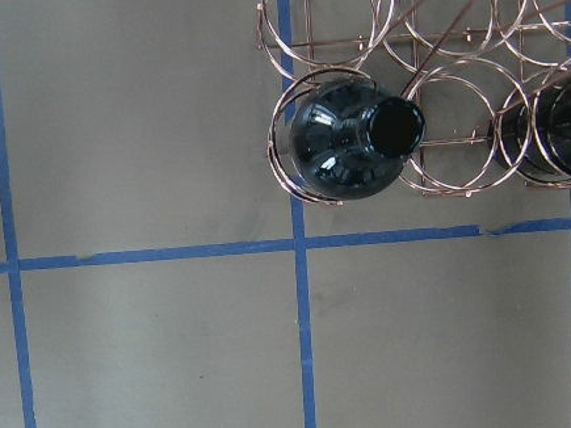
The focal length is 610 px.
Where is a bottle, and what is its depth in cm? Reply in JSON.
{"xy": [376, 135], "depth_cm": 26.2}
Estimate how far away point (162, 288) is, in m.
0.53
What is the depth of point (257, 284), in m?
0.53
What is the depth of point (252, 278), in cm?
52.6
